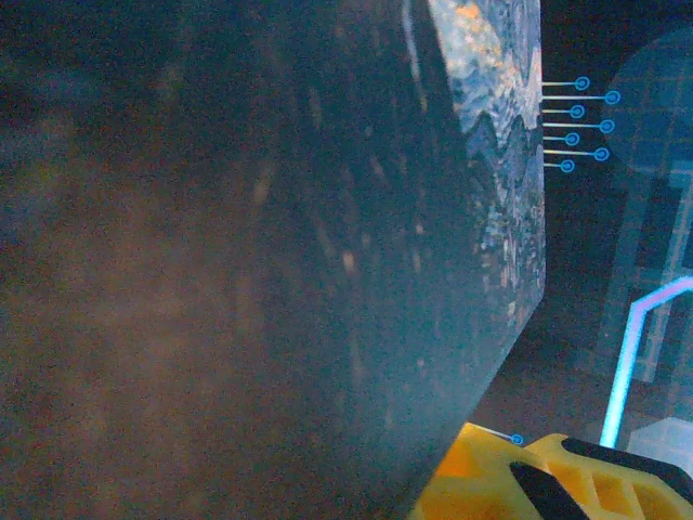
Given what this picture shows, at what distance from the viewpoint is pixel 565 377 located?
0.625m

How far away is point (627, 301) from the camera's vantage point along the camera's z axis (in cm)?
57.5

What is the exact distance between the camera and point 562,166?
593 millimetres

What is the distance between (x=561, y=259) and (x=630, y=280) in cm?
9.0

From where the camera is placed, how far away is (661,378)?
56.7 cm

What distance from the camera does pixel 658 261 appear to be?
0.553 metres

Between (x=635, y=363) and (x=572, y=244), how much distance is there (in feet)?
0.606

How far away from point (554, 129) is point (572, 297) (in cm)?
24.2

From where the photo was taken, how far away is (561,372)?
0.626 meters

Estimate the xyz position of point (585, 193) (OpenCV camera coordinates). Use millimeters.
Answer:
(333, -92, 584)

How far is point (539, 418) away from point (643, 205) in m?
0.346

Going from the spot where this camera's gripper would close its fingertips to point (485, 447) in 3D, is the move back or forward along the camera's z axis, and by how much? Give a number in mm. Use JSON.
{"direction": "back", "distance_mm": 27}

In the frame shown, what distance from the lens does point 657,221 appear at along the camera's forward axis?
0.548 m

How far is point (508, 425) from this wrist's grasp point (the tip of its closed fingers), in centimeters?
67.6

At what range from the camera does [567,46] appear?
0.572m

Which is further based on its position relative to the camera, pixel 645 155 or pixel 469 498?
pixel 645 155

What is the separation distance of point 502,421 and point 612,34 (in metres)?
0.580

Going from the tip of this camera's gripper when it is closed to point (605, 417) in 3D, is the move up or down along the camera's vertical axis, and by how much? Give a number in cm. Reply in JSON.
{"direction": "down", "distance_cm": 19.5}

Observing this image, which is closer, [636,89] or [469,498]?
[469,498]

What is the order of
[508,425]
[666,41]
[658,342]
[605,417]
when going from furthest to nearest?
[508,425]
[605,417]
[658,342]
[666,41]

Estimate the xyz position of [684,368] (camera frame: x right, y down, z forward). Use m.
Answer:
(0.449, 0.145, 0.553)

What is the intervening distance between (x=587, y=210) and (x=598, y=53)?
0.685 feet

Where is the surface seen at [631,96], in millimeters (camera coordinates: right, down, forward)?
(373, -212, 545)

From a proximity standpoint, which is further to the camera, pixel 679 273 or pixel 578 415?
pixel 578 415

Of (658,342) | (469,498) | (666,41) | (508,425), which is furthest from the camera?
(508,425)

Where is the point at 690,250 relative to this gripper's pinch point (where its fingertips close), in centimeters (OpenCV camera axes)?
(44.0, -4.5, 44.2)

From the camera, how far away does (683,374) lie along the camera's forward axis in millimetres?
555
